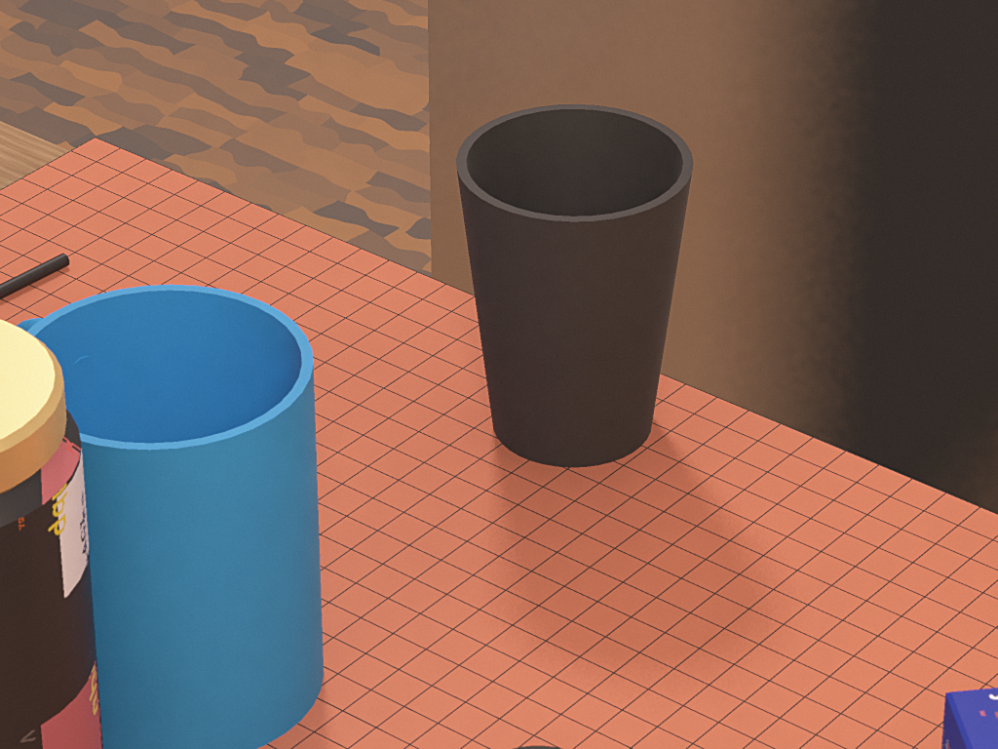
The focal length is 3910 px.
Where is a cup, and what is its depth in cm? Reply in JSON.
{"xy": [573, 274], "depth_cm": 111.2}
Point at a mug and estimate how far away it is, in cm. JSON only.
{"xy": [196, 512], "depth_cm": 99.7}
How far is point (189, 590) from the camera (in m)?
1.009
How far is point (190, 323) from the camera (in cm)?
105.4
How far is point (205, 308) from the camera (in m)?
1.051
